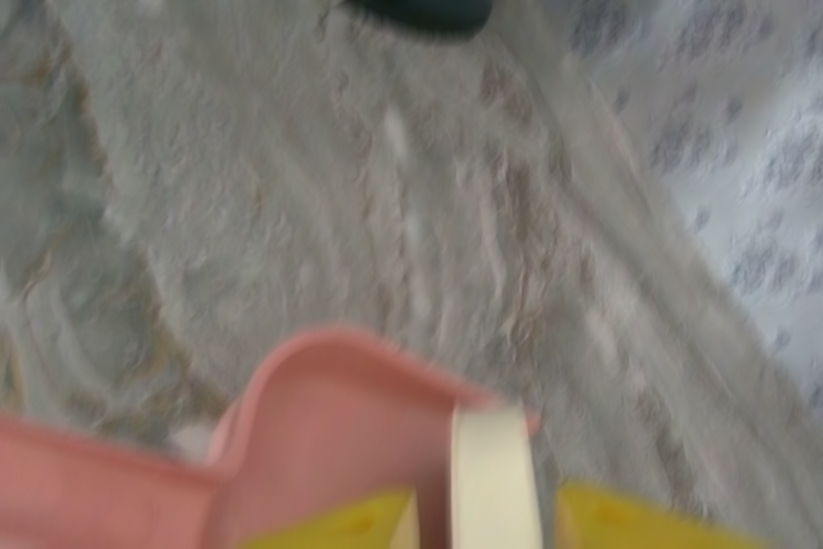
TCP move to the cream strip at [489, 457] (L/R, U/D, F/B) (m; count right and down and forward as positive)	[0.001, -0.005, 0.007]
